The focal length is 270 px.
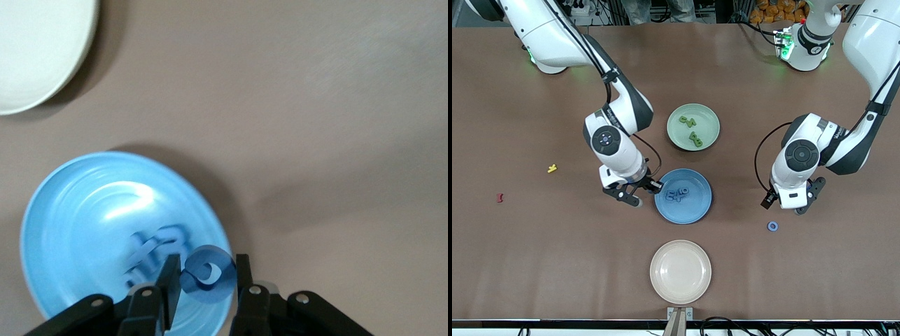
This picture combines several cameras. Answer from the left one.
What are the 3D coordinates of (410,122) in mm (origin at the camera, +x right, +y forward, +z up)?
(140, 202, 35)

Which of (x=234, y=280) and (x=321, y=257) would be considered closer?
(x=234, y=280)

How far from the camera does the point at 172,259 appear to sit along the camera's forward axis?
0.496 ft

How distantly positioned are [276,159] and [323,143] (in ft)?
0.128

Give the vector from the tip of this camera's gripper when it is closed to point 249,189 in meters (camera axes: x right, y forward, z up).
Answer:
(0.032, 0.068, 0.042)

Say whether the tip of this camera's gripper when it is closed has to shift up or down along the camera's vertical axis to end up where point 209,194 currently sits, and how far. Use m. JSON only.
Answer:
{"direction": "up", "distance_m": 0.037}

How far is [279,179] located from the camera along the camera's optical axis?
0.226 m

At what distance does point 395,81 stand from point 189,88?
159 mm

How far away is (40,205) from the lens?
246 mm

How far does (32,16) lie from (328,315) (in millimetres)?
318

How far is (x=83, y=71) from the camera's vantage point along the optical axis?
0.794 ft

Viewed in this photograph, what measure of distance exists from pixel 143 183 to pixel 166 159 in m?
0.028

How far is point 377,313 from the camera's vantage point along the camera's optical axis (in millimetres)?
229

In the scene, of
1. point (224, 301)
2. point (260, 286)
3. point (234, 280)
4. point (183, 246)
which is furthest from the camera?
point (183, 246)

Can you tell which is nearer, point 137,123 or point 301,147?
point 301,147

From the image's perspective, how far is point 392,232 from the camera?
217 mm

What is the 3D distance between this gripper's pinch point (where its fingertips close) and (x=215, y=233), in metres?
0.066

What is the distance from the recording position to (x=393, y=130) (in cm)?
20.5

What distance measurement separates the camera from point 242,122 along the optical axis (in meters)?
0.225

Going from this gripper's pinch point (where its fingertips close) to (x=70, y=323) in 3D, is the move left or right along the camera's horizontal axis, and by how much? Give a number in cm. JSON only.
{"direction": "left", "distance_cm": 4.4}

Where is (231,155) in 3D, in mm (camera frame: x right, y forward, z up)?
(5, 230, 11)

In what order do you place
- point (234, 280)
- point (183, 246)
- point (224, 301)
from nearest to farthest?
point (234, 280), point (224, 301), point (183, 246)

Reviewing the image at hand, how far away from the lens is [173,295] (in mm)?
135

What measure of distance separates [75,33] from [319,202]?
25.4cm

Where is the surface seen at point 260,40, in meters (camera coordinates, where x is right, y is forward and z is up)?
(0.028, 0.212, 0.101)

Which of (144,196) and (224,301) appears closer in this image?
(224,301)

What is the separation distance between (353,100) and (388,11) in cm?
6.6
